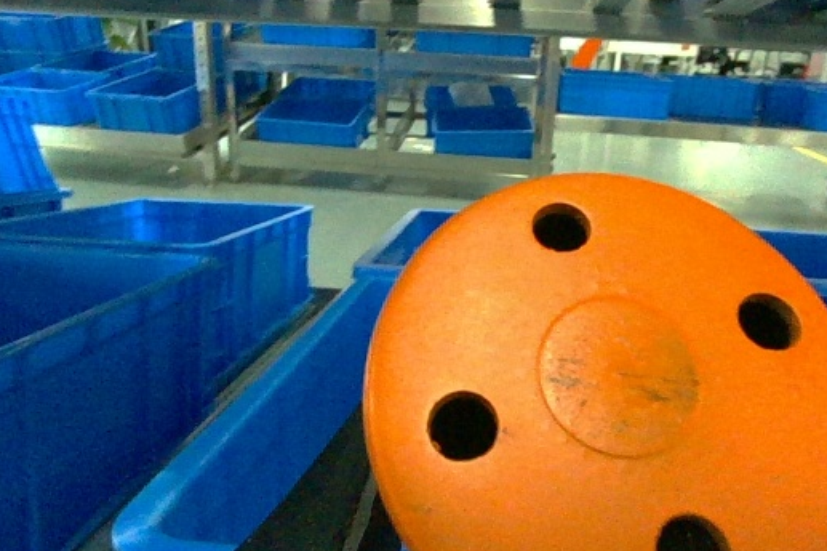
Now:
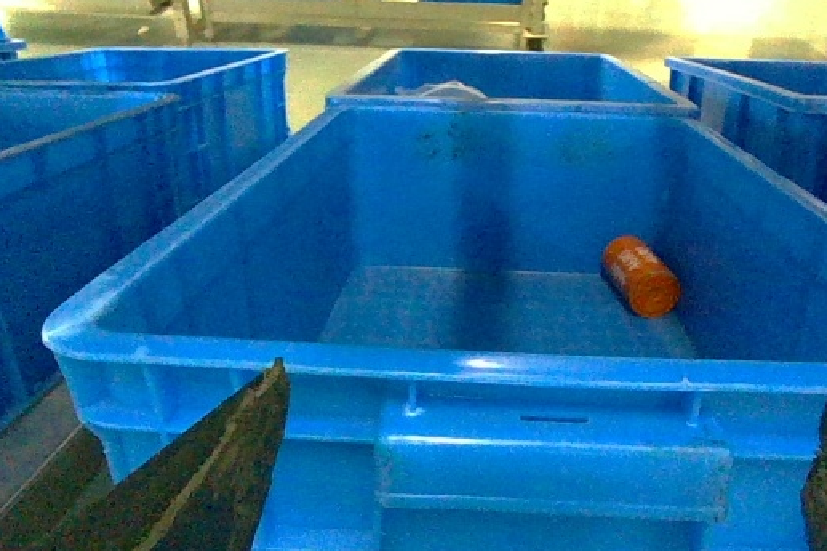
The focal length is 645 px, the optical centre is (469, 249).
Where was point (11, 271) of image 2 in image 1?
[51, 437]
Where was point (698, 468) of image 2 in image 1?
out of view
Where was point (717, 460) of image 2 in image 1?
out of view
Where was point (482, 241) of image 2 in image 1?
hidden
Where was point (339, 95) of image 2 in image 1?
[367, 264]
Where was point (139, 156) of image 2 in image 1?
[176, 317]
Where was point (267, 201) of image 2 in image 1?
[302, 381]
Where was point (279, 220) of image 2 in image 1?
[310, 397]
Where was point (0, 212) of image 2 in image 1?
[51, 380]
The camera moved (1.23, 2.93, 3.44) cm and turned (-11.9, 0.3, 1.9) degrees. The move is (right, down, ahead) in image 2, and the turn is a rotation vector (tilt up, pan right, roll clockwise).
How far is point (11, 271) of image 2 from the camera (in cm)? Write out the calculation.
In image 1: (51, 437)
Lens distortion: small
Without the rotation = (51, 437) rotated by (11.9, -0.3, -1.9) degrees = (67, 312)
Parallax in x = 67 − 11 = 56 px
Pixels from centre = 67 − 469 = -402 px
Depth = (focal length × move right − pixels from centre × move ahead) ÷ parallax = (645 × 1.23 − (-402) × 3.44) ÷ 56 = (793.35 − (-1382.88)) ÷ 56 = 2176.23 ÷ 56 = 38.9 cm
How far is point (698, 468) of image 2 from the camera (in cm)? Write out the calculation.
In image 1: out of view, so can't triangulate
Depth by eye ≈ 18.5 cm
